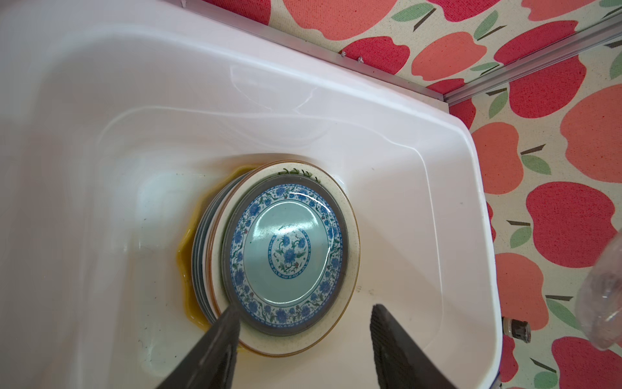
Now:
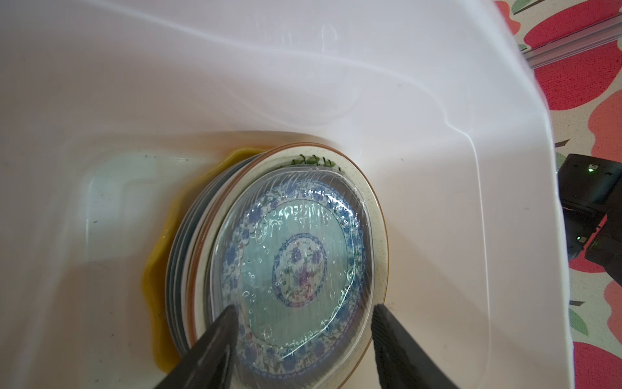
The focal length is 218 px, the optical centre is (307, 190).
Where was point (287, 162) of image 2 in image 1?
[274, 174]
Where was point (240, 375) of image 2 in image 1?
[244, 319]
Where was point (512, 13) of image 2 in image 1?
[475, 39]
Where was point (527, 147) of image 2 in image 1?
[457, 155]
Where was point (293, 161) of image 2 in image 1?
[279, 173]
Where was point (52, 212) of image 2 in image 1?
[119, 213]
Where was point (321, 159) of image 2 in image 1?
[300, 171]
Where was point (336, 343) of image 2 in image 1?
[319, 308]
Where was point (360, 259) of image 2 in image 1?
[338, 245]
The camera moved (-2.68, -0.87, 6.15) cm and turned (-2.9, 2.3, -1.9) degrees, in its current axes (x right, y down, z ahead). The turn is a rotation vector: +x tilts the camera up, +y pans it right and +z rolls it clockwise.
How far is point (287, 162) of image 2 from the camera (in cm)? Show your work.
Match in image 1: (274, 174)
Lens distortion: small
With the camera's turn undone = (274, 174) rotated by (2.9, -2.3, 1.9) degrees = (266, 161)
Shift in x = 266 - 287 = -21 px
Pixels from centre = 266 - 307 = -41 px
Depth = (focal length * move right - pixels from centre * move ahead) / shift = (218 * (-2.68) - (-41) * 6.15) / (-21) = (-584.24 - (-252.15)) / (-21) = -332.09 / (-21) = 15.8 cm
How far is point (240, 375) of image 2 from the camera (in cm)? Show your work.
Match in image 1: (244, 319)
Lens distortion: small, but non-square pixels can throw off triangulation
Depth ≈ 13.0 cm
